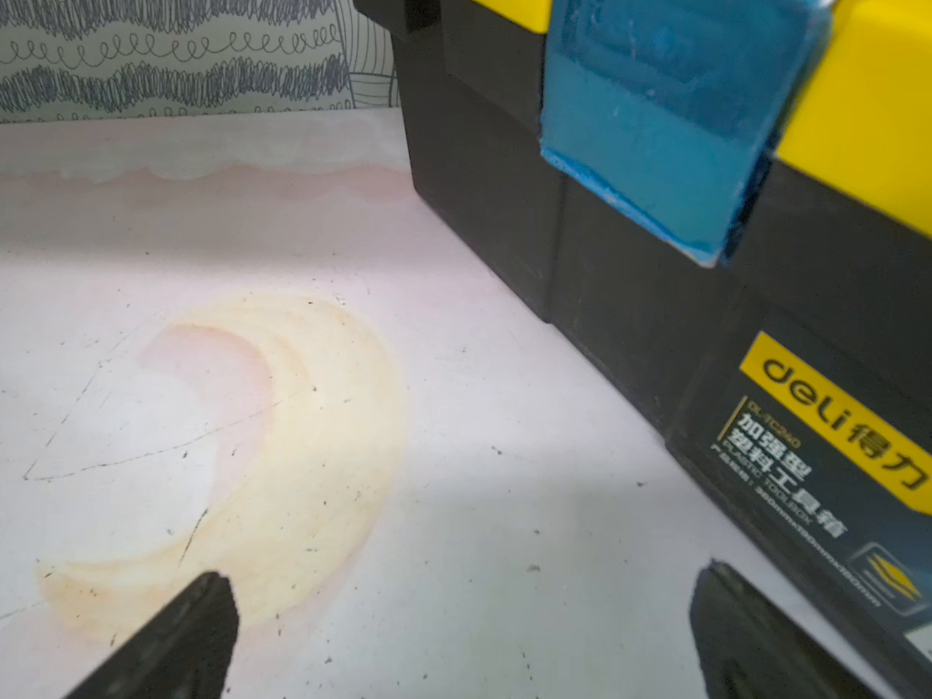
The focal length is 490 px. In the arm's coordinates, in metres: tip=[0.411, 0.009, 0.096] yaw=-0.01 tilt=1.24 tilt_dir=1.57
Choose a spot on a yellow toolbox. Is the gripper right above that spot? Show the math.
Yellow toolbox: pixel (904, 69)
Spot straight below the gripper: (465, 684)
Offset right in the image: about 0.067 m
Offset up in the image: about 0.045 m
Image right, in the arm's axes = (cos(yaw), sin(yaw)) = (cos(-0.01), sin(-0.01)) = (1.000, -0.010)
Image up, in the arm's axes = (-sin(yaw), cos(yaw)) = (0.010, 1.000)
Move = offset right * image right + offset up * image up = 0.067 * (1.000, -0.010) + 0.045 * (0.010, 1.000) = (0.067, 0.044) m
New position = tip + move = (0.411, 0.009) + (0.067, 0.044) = (0.478, 0.053) m
Length of the move = sqrt(0.067^2 + 0.044^2) = 0.080 m
Lined up (within 0.02 m)? 0.080 >= 0.02, so no
